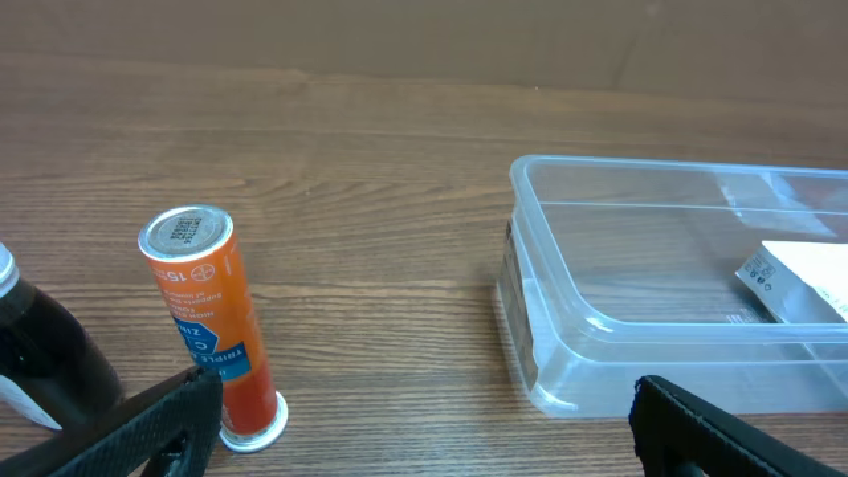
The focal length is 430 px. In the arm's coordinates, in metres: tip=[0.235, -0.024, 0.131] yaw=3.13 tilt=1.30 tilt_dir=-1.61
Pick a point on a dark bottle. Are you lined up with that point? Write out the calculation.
Dark bottle: at (48, 365)
Going straight down, the gripper lands: below the picture
Gap right in the picture ≈ -0.142 m
Gap up in the picture ≈ 0.043 m
Picture right, in the arm's axes = (cos(yaw), sin(yaw)) = (cos(3.13), sin(3.13)) = (-1.000, 0.012)
Picture up, in the arm's axes = (-sin(yaw), cos(yaw)) = (-0.012, -1.000)
Move = gap right × picture right + gap up × picture up = -0.142 × (-1.000, 0.012) + 0.043 × (-0.012, -1.000) = (0.141, -0.045) m
Target = tip + move = (0.235, -0.024) + (0.141, -0.045) = (0.376, -0.069) m
Distance to move = √(0.141² + (-0.045)²) = 0.148 m
Lined up (within 0.02 m)? 0.148 ≥ 0.02, so no
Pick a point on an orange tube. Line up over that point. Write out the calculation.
Orange tube: at (210, 318)
Going straight down, the gripper lands: below the picture
Gap right in the picture ≈ -0.068 m
Gap up in the picture ≈ 0.041 m
Picture right, in the arm's axes = (cos(yaw), sin(yaw)) = (cos(3.13), sin(3.13)) = (-1.000, 0.012)
Picture up, in the arm's axes = (-sin(yaw), cos(yaw)) = (-0.012, -1.000)
Move = gap right × picture right + gap up × picture up = -0.068 × (-1.000, 0.012) + 0.041 × (-0.012, -1.000) = (0.068, -0.042) m
Target = tip + move = (0.235, -0.024) + (0.068, -0.042) = (0.303, -0.066) m
Distance to move = √(0.068² + (-0.042)²) = 0.080 m
Already lined up (within 0.02 m)? 0.080 ≥ 0.02, so no
